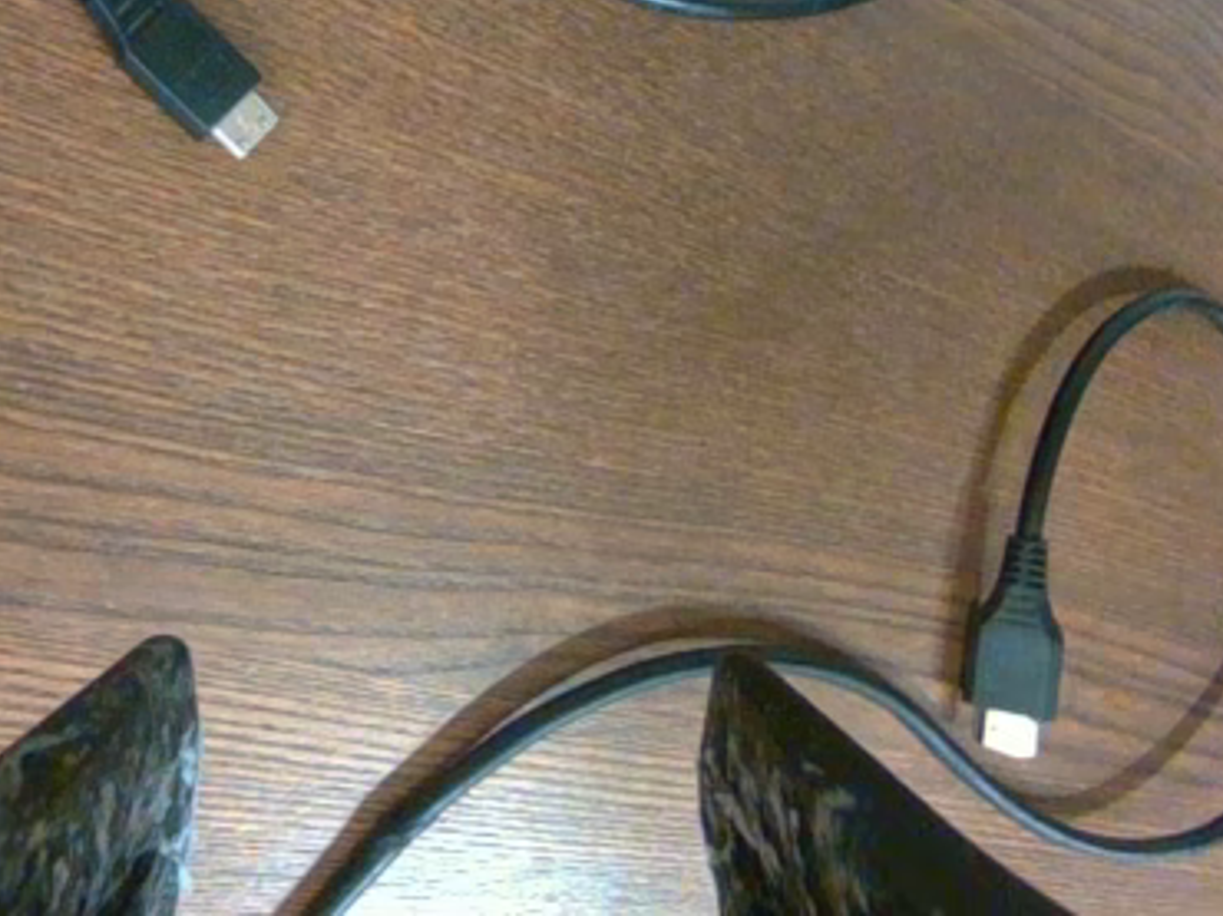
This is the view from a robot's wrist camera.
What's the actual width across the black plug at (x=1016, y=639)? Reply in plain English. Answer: Something like 21 mm.
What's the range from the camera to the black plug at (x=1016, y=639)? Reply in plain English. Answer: That's 256 mm.
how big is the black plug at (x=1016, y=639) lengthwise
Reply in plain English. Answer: Best guess, 54 mm.
